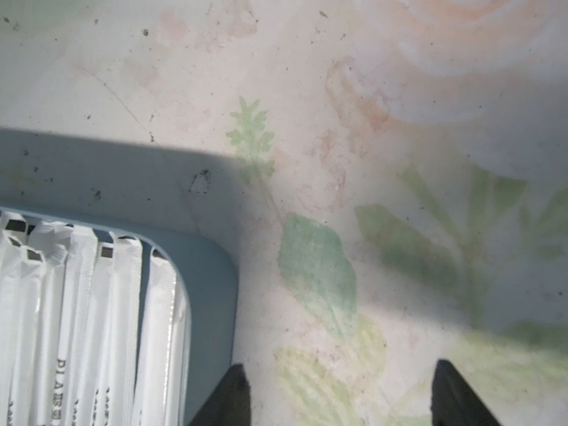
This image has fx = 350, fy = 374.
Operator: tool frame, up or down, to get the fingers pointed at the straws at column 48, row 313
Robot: Move the gripper down.
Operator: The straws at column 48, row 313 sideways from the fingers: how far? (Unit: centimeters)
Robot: Approximately 14.0 centimeters to the left.
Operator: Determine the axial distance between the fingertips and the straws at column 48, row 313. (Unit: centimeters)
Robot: That'd be 6.1 centimeters.
